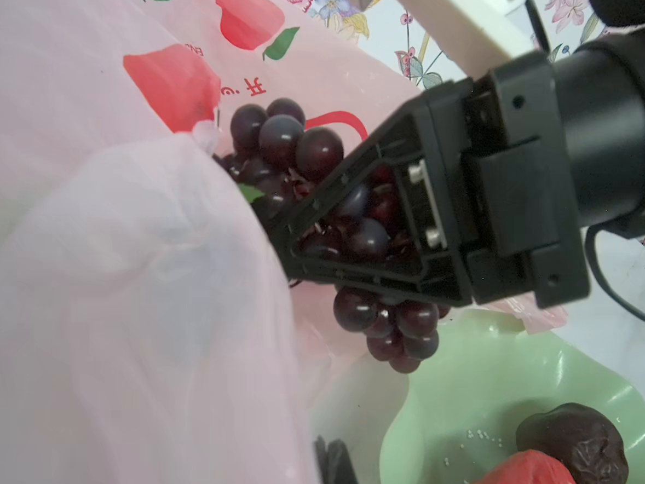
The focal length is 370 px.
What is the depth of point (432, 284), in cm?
12.9
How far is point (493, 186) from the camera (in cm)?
9.9
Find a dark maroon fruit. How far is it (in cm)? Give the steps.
Pixel: (356, 304)
Edge pixels: (333, 307), (376, 313)
Size in pixels = √((376 − 333)² + (313 − 307)²) = 43 px
Physical size ≈ 1.7 cm
Distance = focal length × physical size / size in pixels = 370 × 1.7 / 43 = 14.6 cm
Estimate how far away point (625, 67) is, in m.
0.114
